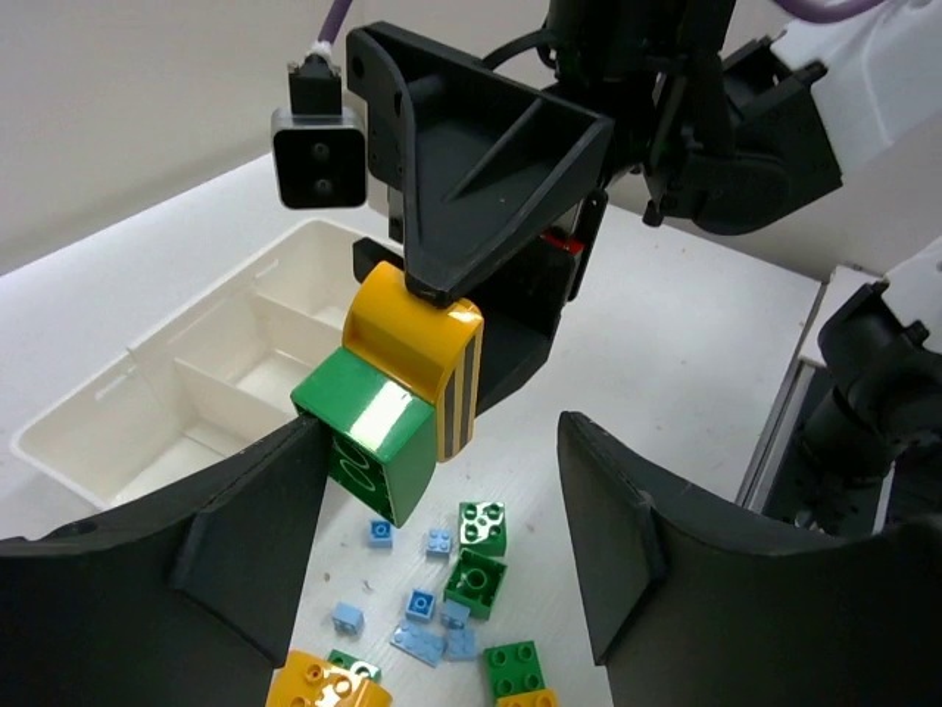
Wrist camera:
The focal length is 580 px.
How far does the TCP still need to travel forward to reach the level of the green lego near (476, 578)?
roughly 4.2 centimeters
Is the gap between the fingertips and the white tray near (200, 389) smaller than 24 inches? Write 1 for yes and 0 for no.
1
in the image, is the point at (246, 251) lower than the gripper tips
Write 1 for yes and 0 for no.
0
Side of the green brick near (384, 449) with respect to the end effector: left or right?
left
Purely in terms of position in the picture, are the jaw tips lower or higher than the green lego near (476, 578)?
higher
